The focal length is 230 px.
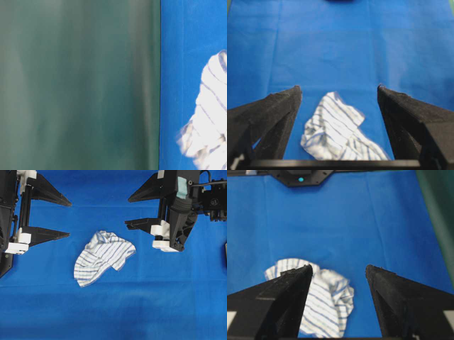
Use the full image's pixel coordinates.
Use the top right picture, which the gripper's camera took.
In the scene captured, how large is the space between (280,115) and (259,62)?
0.519m

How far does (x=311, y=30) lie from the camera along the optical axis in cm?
65.3

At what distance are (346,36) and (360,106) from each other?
21.6 cm

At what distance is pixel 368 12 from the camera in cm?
67.8

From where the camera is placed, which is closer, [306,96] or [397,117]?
[397,117]

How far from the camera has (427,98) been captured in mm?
543

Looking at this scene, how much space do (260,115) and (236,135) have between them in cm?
1.5

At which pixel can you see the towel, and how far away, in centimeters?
(334, 131), 49.8 centimeters

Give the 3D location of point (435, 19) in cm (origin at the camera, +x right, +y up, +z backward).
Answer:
(29.3, 19.0, -66.5)

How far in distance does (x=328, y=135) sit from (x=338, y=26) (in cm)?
32.5

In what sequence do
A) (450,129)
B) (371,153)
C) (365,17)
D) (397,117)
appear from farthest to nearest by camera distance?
(365,17), (371,153), (397,117), (450,129)

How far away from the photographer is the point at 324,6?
68.9 cm

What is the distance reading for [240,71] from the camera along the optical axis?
0.593 m

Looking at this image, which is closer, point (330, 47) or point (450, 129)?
point (450, 129)

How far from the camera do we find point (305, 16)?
678 millimetres

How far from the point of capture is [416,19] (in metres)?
0.667

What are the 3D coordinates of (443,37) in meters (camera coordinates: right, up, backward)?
(0.303, 0.130, -0.633)

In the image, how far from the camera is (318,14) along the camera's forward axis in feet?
2.225
